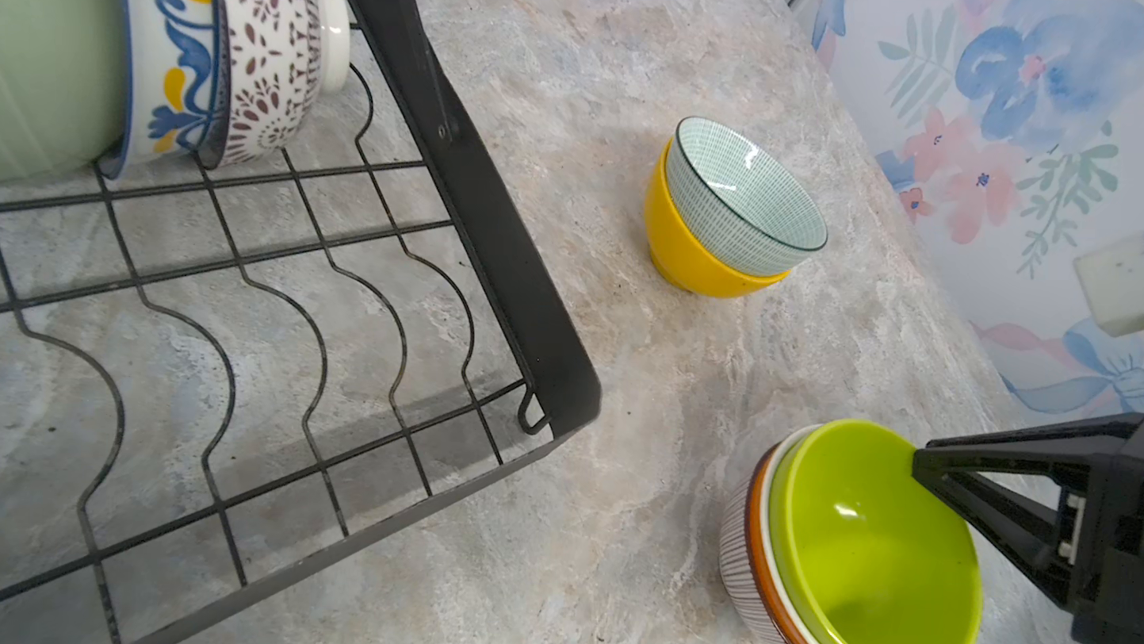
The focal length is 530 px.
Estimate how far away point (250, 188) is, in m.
0.25
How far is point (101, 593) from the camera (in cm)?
17.9
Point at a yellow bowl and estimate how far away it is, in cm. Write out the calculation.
Pixel: (686, 264)
Opposite edges: (648, 188), (744, 294)
Apparent size = sqrt((744 - 648)**2 + (294 - 188)**2) = 143 px
Actual size ~ 8.5 cm
Distance = focal length * actual size / apparent size = 530 * 8.5 / 143 = 31.5 cm
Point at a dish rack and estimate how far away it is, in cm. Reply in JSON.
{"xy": [178, 377], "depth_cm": 20.9}
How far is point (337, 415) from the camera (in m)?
0.23
